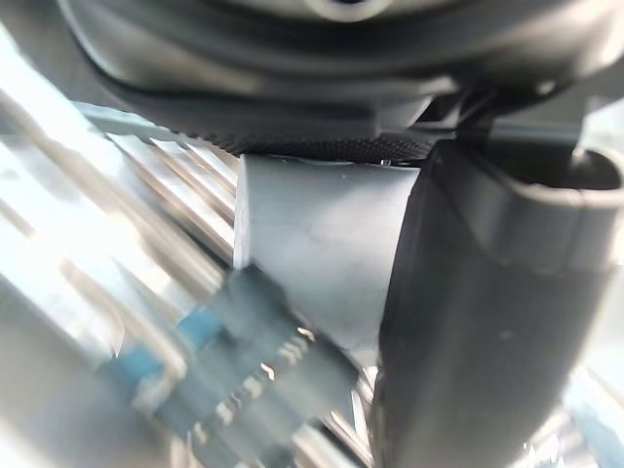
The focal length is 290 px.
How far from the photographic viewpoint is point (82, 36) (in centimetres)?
4.1

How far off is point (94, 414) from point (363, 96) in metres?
0.147

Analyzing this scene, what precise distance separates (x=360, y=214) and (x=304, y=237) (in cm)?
1.8

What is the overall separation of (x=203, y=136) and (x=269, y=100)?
1.9 cm

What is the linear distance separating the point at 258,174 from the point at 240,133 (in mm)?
28

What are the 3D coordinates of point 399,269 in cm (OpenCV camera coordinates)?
(1.6, 0.5, 6.5)

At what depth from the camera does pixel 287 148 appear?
82 millimetres

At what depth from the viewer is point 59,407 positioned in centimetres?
11.1

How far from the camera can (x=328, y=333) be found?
0.285ft

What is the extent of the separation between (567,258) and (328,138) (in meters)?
0.048

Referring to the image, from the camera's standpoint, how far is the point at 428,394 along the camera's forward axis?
58mm

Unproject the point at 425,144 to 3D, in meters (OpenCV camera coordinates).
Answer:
(0.026, -0.027, 0.075)

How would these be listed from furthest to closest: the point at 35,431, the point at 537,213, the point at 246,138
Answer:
the point at 35,431 → the point at 246,138 → the point at 537,213

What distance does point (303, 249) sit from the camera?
0.083 metres

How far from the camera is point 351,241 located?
83 mm

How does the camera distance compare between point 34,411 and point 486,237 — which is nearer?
point 486,237

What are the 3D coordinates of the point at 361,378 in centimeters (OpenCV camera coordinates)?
(1.1, 4.0, 8.9)

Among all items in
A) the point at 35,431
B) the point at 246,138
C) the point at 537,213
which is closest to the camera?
the point at 537,213

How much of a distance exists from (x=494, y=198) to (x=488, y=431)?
48 mm

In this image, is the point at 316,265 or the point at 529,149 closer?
the point at 529,149

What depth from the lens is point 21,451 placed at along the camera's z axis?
94 millimetres

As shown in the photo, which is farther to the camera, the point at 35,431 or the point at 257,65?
the point at 35,431

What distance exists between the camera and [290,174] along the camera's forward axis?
0.088 meters
